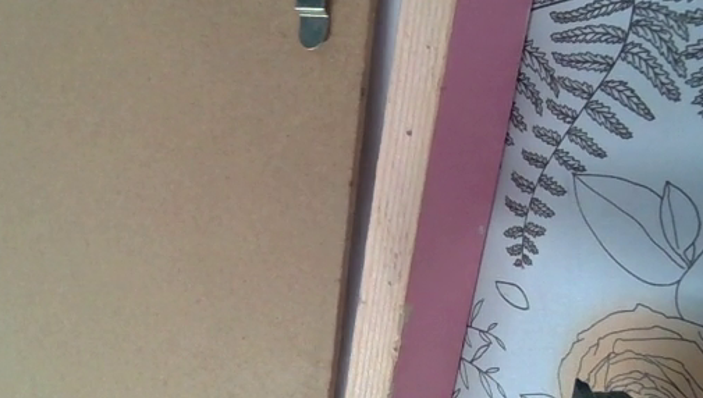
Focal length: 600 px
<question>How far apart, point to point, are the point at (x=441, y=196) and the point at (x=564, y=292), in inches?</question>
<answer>Just about 1.2 in.</answer>
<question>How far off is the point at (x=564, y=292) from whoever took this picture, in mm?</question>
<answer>110 mm or so.</answer>
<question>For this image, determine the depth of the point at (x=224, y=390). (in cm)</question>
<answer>Depth: 16.9 cm.</answer>
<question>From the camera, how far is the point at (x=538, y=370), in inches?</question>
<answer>It's roughly 4.5 in from the lens.</answer>
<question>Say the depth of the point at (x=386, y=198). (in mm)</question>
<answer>119 mm or so.</answer>
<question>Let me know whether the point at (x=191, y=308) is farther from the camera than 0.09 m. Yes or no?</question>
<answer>yes</answer>
